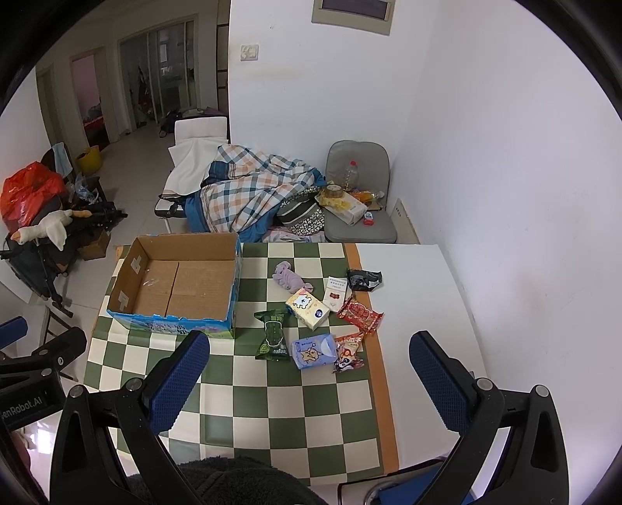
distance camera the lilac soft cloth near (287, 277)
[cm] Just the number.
62.6
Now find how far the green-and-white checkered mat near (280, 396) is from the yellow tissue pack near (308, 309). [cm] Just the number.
22.0
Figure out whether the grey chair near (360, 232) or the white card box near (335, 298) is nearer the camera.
white card box
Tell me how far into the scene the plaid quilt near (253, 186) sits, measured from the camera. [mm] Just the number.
1169
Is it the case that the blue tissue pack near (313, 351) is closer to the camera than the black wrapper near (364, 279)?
yep
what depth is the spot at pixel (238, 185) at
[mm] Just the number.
1163
